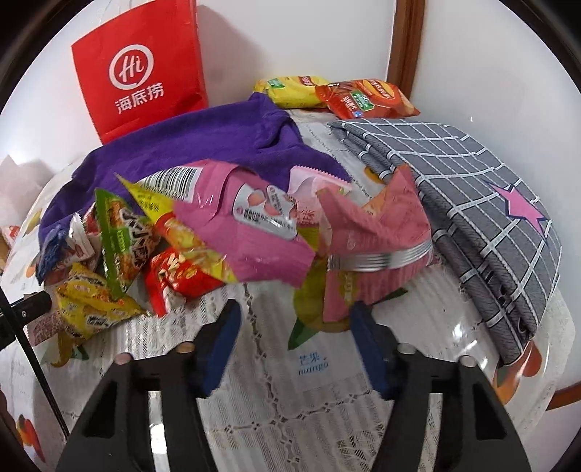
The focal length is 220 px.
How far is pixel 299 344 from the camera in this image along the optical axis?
0.394 feet

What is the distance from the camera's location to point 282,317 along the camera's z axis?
13.2 centimetres

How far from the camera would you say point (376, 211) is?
0.143m

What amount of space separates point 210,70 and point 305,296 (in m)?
0.490

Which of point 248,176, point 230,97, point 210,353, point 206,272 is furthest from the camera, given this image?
point 230,97

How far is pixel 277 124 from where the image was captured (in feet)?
0.725

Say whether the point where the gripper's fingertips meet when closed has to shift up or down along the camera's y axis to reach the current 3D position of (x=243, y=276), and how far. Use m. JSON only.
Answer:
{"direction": "up", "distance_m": 0.022}

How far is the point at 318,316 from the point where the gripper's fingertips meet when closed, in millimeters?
14

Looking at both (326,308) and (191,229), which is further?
(326,308)

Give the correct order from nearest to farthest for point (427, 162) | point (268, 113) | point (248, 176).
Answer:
point (248, 176), point (427, 162), point (268, 113)

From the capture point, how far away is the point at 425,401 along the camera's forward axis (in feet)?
0.152

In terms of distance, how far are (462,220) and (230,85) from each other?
497mm

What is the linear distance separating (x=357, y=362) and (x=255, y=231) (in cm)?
9.2

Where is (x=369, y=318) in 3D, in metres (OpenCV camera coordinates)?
(0.034, 0.033, 0.096)

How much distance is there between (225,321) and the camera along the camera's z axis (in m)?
0.093

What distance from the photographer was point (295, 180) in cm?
18.5

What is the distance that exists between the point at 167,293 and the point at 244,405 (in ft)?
0.260

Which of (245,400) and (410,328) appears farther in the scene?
(410,328)

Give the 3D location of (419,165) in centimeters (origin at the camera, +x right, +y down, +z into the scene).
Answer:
(12.3, -8.1, 18.8)

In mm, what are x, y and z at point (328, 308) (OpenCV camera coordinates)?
(20, 36, 130)

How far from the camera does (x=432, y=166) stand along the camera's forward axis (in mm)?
195

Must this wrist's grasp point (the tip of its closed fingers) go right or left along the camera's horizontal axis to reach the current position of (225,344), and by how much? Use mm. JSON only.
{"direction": "left", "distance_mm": 31}

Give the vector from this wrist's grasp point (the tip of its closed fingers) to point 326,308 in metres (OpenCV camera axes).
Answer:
(0.018, 0.000, 0.001)

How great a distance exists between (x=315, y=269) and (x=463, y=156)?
292mm

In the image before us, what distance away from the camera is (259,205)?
3.36 inches

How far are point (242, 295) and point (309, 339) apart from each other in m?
0.052

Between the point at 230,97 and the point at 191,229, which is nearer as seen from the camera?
the point at 191,229
